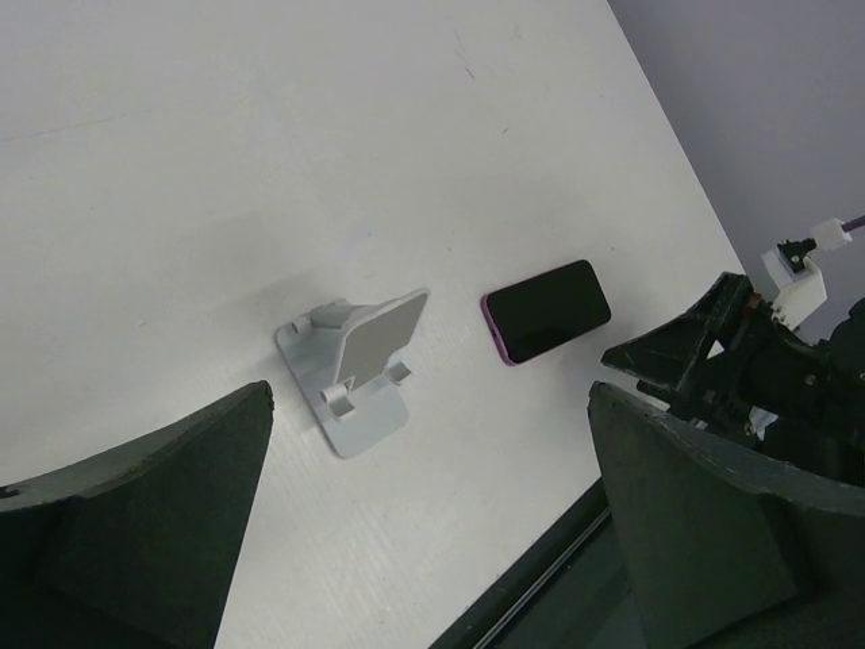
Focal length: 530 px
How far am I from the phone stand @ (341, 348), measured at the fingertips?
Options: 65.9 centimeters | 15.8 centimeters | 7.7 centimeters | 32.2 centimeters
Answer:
15.8 centimeters
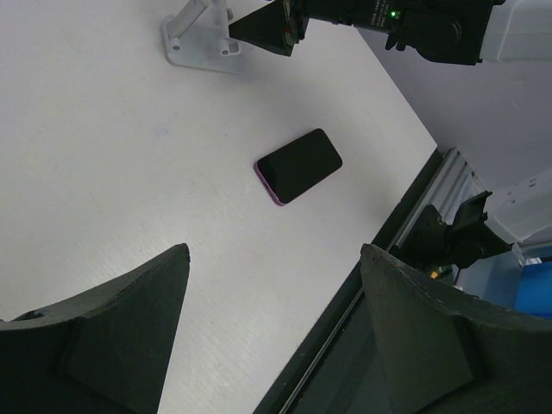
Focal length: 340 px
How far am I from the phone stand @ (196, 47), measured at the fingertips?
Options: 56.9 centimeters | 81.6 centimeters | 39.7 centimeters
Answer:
39.7 centimeters
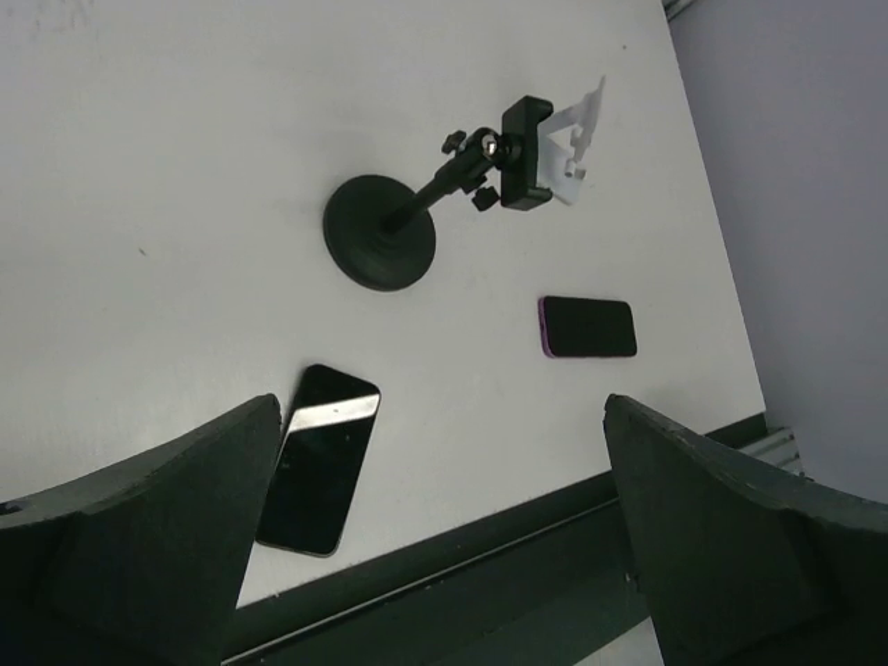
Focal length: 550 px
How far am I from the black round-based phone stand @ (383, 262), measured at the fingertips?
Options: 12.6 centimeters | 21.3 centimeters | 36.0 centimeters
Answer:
36.0 centimeters
